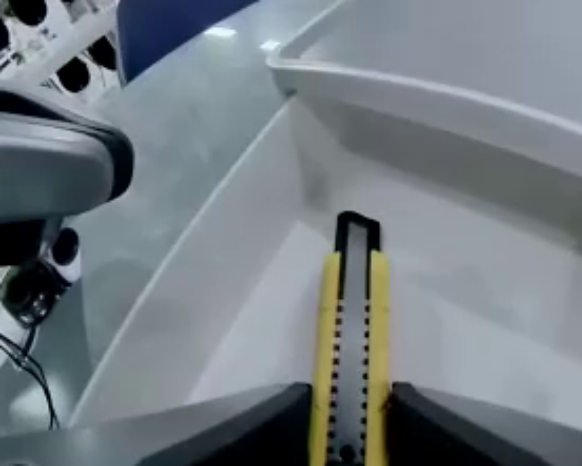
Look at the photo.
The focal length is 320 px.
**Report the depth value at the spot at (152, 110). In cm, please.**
It's about 34.5 cm away.

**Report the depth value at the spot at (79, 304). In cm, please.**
It's about 22.1 cm away.

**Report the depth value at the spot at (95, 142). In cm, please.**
It's about 9.4 cm away.

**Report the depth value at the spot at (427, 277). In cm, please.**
It's about 13.2 cm away.

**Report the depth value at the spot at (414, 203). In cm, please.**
It's about 15.0 cm away.

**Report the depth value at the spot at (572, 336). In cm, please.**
It's about 9.3 cm away.

